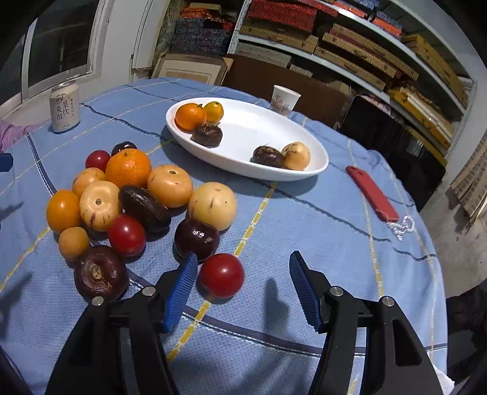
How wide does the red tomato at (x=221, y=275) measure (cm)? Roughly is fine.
3 cm.
